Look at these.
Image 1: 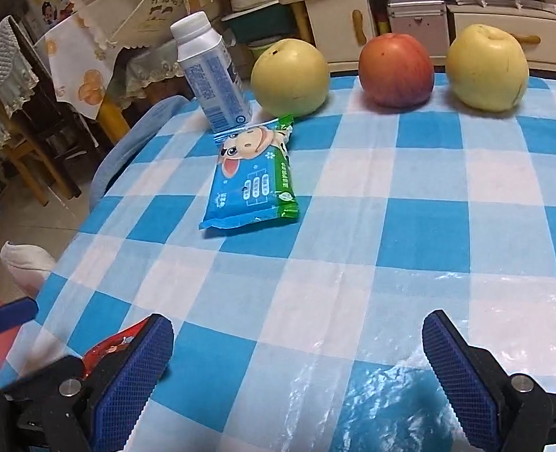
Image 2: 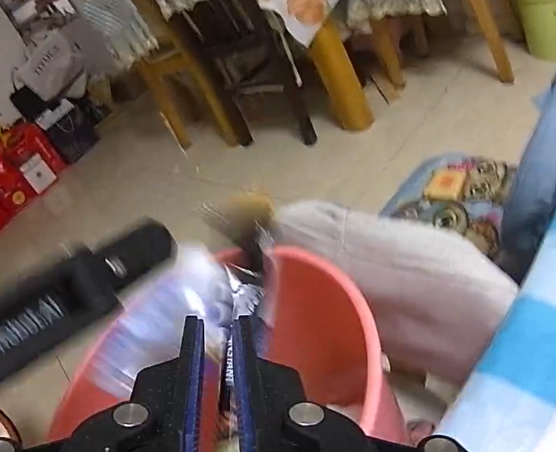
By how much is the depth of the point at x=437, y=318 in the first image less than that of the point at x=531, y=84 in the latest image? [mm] 1051
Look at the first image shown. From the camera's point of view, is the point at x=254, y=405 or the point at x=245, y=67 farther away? point at x=245, y=67
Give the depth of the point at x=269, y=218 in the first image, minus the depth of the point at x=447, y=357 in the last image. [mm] -59
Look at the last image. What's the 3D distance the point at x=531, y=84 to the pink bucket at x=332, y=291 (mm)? 1298
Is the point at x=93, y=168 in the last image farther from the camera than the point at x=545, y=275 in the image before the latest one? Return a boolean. True
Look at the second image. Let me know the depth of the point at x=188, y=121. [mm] 2065
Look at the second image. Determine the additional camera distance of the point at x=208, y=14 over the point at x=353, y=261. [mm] 952
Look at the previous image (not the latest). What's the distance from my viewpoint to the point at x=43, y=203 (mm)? 1692
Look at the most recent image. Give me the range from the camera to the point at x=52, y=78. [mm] 2606
